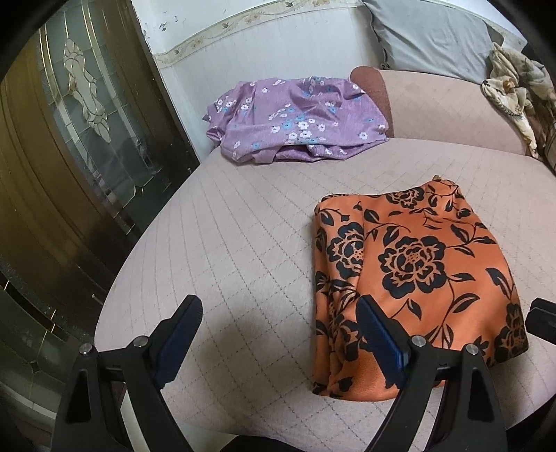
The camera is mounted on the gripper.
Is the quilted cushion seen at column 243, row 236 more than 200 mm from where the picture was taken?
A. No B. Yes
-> B.
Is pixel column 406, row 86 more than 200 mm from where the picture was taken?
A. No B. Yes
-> B.
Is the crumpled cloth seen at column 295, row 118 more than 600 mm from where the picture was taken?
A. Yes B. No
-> B.
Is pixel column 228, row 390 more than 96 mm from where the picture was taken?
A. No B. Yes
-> B.
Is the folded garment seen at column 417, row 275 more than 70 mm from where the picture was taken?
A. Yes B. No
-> A.
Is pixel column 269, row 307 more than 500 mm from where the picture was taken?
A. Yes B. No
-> B.
